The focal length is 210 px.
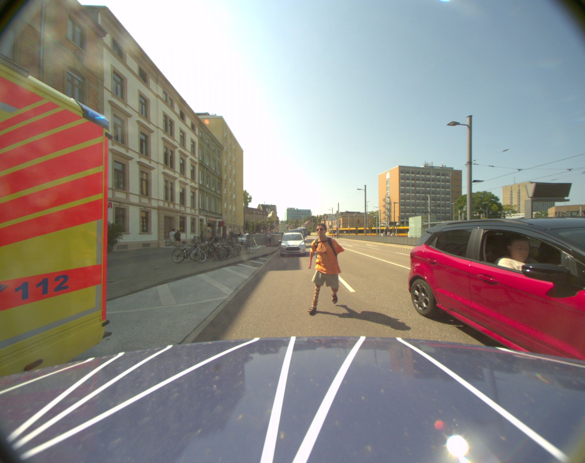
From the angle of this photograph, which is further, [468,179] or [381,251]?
[381,251]

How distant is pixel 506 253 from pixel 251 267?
8923 mm

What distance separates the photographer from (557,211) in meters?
50.2

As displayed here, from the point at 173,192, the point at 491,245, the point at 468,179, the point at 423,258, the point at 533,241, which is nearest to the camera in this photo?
the point at 533,241

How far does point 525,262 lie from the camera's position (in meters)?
2.33

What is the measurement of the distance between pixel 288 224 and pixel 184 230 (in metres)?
39.3

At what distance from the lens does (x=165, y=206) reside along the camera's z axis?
68.3 feet

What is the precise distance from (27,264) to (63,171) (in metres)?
0.79

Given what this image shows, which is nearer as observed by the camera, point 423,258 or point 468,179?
point 423,258

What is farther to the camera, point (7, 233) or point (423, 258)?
point (423, 258)

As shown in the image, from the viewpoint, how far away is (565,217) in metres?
49.4

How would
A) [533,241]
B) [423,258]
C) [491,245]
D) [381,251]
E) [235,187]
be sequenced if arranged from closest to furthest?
1. [533,241]
2. [491,245]
3. [423,258]
4. [381,251]
5. [235,187]

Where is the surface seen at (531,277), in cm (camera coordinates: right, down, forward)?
(276, 51, 238)

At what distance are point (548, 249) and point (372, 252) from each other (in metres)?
14.6

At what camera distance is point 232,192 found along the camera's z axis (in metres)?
43.3

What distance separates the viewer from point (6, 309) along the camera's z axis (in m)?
1.42

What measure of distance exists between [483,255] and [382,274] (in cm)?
539

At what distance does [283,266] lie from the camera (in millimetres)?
10303

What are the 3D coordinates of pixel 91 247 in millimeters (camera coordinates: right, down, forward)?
(-1954, 129, 1983)

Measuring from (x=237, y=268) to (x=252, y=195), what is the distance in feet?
213

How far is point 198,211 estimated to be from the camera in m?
28.3

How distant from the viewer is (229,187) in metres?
41.3

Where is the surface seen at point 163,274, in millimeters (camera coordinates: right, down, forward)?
(-4832, 1505, 7645)
